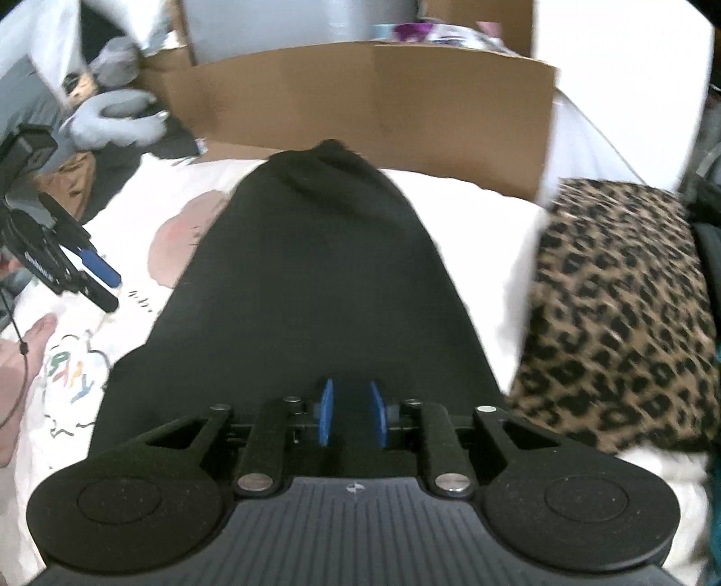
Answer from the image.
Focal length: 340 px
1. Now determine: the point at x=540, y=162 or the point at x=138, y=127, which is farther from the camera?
The point at x=138, y=127
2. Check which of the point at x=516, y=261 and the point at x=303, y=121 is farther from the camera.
The point at x=303, y=121
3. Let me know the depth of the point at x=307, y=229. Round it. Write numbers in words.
Thirty-seven centimetres
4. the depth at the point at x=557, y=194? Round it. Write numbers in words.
Thirty centimetres
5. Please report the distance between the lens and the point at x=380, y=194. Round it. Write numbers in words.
Thirty-nine centimetres
